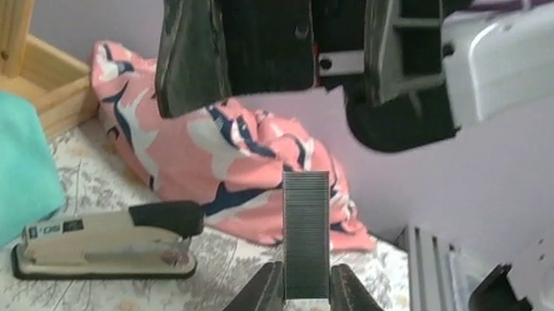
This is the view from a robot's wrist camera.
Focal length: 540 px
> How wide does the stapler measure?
57 mm
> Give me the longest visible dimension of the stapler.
138 mm
